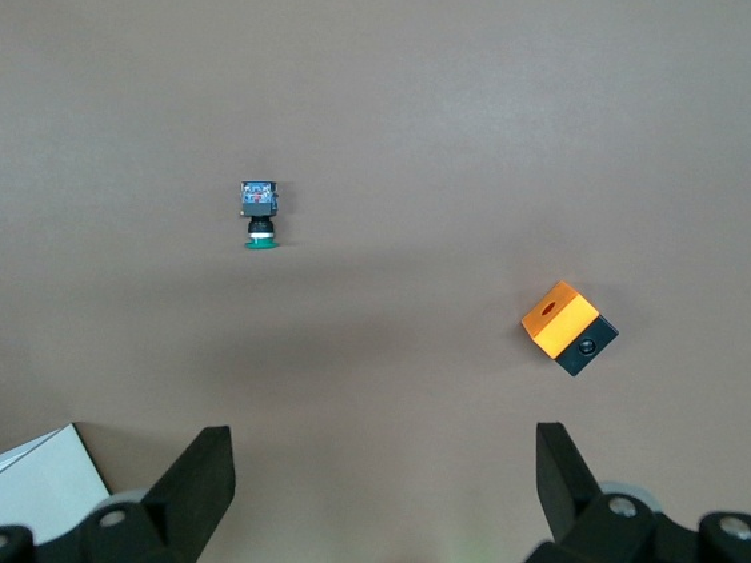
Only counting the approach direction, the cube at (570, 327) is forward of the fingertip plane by 39 centimeters.
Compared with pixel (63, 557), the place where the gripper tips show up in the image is higher.
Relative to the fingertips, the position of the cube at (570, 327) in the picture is higher.
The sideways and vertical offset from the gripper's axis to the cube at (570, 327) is 18 centimeters to the right and 8 centimeters down.
